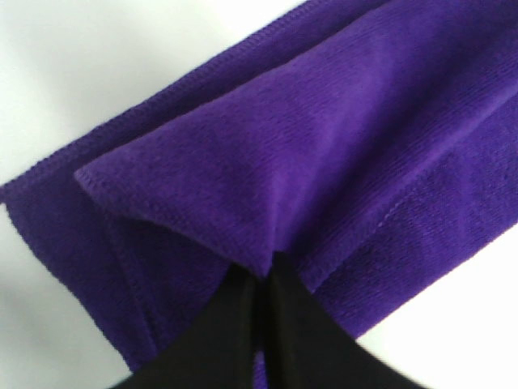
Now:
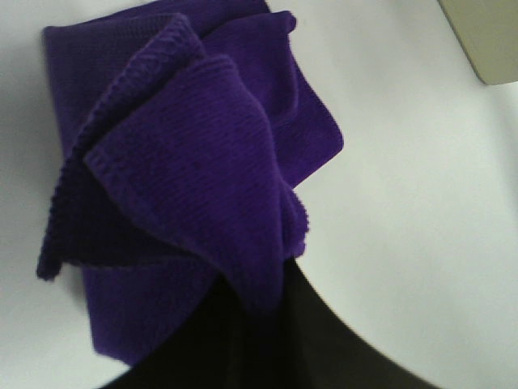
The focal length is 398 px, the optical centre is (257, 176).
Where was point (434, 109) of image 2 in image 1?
out of view
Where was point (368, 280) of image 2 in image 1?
out of view
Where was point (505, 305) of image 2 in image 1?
out of view
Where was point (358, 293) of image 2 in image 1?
out of view
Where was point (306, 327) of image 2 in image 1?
on the gripper
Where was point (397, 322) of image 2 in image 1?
out of view
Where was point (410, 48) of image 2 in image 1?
out of view
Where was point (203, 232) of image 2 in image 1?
moved
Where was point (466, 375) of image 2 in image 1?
out of view
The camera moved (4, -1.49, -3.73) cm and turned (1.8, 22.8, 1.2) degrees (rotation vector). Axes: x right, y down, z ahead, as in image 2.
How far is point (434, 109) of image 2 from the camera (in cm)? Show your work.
In image 1: out of view, so can't triangulate
Estimated depth ≈ 39.4 cm
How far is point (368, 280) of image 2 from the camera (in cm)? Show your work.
In image 1: out of view, so can't triangulate
Estimated depth ≈ 31.6 cm
